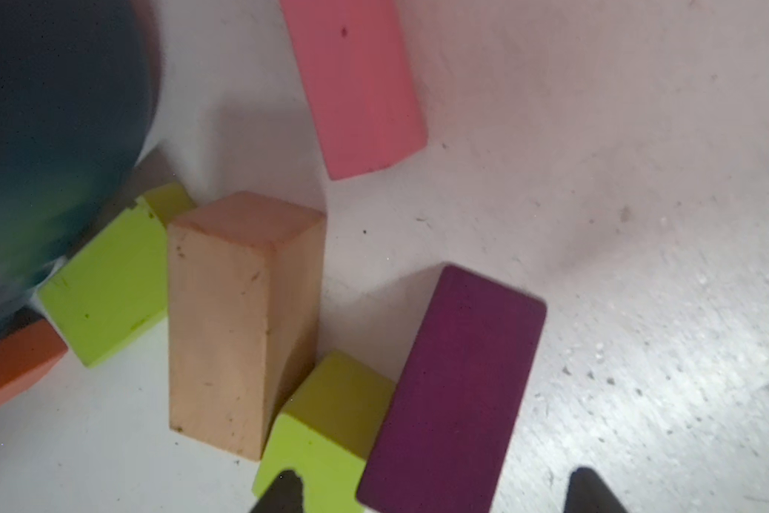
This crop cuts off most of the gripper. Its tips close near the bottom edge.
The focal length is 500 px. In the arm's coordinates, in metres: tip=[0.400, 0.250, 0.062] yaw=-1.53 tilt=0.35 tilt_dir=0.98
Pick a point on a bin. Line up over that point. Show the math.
Bin: at (16, 39)
Going straight down, the gripper lands at: (463, 420)
Error right in the image ≈ -0.085 m
Error up in the image ≈ 0.079 m
Image right, in the arm's axes = (cos(yaw), sin(yaw)) = (cos(-1.53), sin(-1.53)) = (0.041, -0.999)
Image up, in the arm's axes = (-sin(yaw), cos(yaw)) = (0.999, 0.041)
Move = error right × image right + error up × image up = -0.085 × (0.041, -0.999) + 0.079 × (0.999, 0.041) = (0.075, 0.088) m
Goal = tip + move = (0.400, 0.250) + (0.075, 0.088) = (0.475, 0.338) m
Distance to move = √(0.075² + 0.088²) = 0.116 m
Already lined up (within 0.02 m)? 0.116 ≥ 0.02, so no
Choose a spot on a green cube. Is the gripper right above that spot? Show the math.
Green cube: at (324, 446)
Going straight down, the gripper lands at: (463, 420)
Error right in the image ≈ -0.036 m
Error up in the image ≈ -0.013 m
Image right, in the arm's axes = (cos(yaw), sin(yaw)) = (cos(-1.53), sin(-1.53)) = (0.041, -0.999)
Image up, in the arm's axes = (-sin(yaw), cos(yaw)) = (0.999, 0.041)
Move = error right × image right + error up × image up = -0.036 × (0.041, -0.999) + (-0.013) × (0.999, 0.041) = (-0.014, 0.035) m
Goal = tip + move = (0.400, 0.250) + (-0.014, 0.035) = (0.386, 0.285) m
Distance to move = √((-0.014)² + 0.035²) = 0.038 m
Lined up (within 0.02 m)? 0.038 ≥ 0.02, so no
